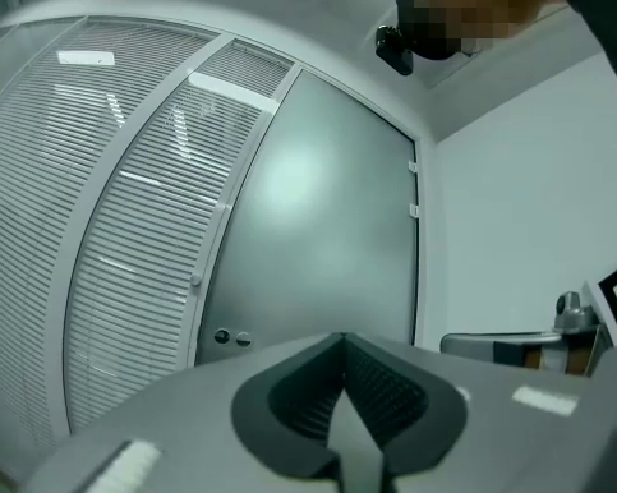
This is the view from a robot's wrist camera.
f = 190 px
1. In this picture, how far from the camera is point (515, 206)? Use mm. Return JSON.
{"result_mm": 558}
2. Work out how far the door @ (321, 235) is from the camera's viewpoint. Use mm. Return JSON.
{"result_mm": 678}
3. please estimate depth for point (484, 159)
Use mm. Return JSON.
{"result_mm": 731}
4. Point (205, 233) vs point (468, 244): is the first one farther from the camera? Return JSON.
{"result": false}
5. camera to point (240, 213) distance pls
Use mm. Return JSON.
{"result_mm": 590}
